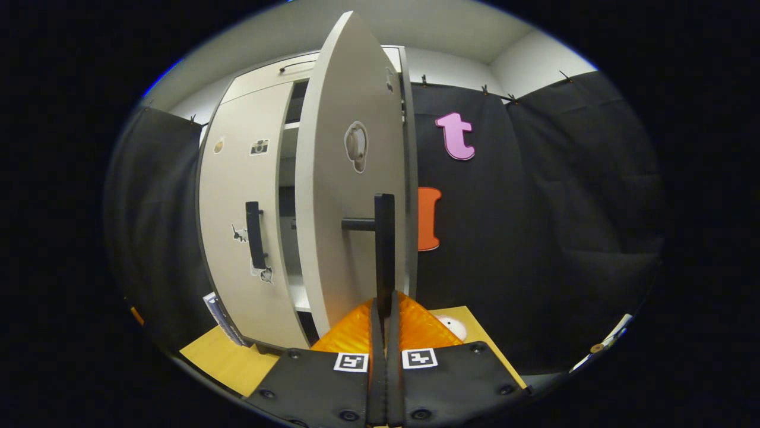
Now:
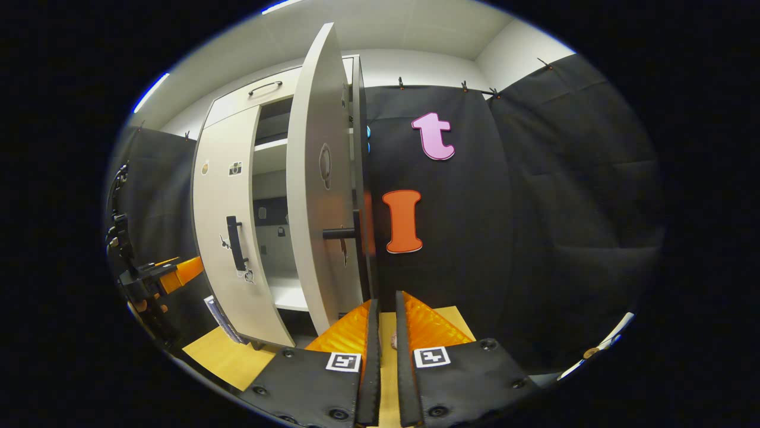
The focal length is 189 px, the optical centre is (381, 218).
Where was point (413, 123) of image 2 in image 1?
[437, 122]
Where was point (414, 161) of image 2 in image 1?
[435, 159]
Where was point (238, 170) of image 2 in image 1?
[264, 148]
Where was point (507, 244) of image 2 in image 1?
[518, 246]
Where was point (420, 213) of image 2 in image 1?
[439, 211]
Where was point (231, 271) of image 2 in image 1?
[244, 268]
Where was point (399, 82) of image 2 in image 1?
[422, 79]
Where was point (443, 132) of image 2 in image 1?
[465, 132]
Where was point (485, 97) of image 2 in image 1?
[504, 102]
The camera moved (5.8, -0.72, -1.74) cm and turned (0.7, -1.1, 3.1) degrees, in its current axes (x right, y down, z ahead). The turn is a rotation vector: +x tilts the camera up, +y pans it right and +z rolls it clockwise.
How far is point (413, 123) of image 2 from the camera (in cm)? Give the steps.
In image 1: (437, 122)
Lens distortion: too large to triangulate
Depth by eye ≈ 48.1 cm
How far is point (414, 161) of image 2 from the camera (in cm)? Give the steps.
In image 1: (435, 159)
Lens distortion: too large to triangulate
Depth by eye ≈ 48.8 cm
